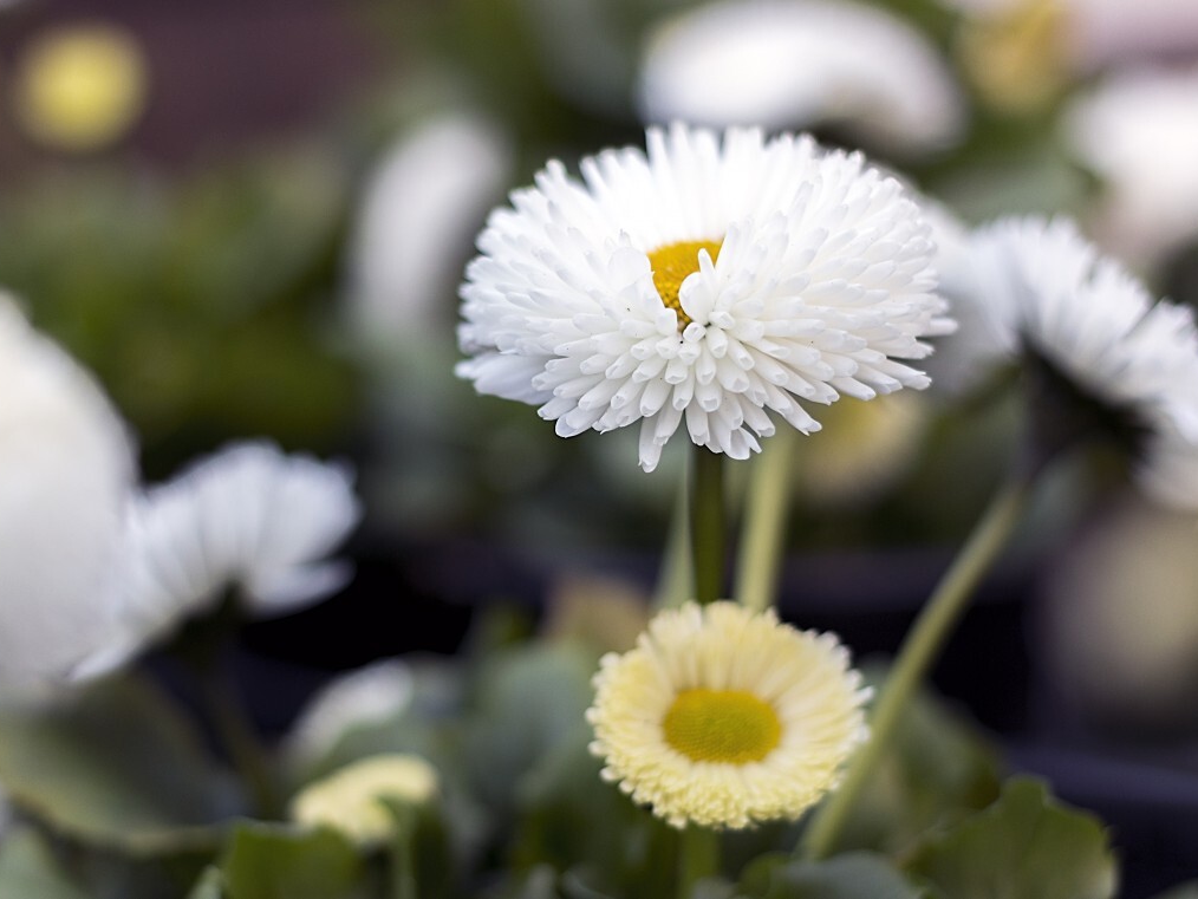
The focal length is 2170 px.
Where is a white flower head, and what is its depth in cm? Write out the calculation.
Position in the image: (702, 288)
Edges: (461, 312), (929, 266)
Span in the image = √((929 - 461)² + (312 - 266)²) = 470 px
Real span ≈ 3.7 cm
Distance from the camera = focal length · real span / span in the image = 2170 · 3.7 / 470 = 17.1 cm
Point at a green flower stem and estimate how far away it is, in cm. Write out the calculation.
Position in the image: (919, 658)
Edges: (807, 857), (1022, 476)
Span in the image = √((1022 - 807)² + (857 - 476)²) = 437 px
Real span ≈ 4.2 cm
Distance from the camera = focal length · real span / span in the image = 2170 · 4.2 / 437 = 20.9 cm
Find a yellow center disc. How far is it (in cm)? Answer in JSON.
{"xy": [721, 725], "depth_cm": 17.8}
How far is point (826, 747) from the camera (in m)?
0.177
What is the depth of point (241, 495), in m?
0.229
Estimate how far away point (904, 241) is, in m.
0.172
